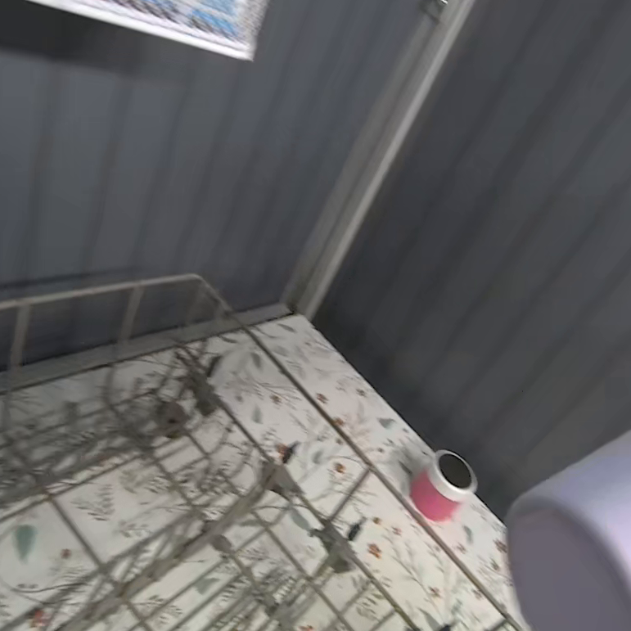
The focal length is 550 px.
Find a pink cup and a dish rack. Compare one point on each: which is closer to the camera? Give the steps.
Pink cup: pixel (443, 484), depth ≈ 65.2 cm
Dish rack: pixel (153, 552), depth ≈ 47.5 cm
Comparison: 47.5 < 65.2
Closer: dish rack
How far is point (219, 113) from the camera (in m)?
0.524
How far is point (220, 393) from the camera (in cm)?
64.4
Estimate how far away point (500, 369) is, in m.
0.740
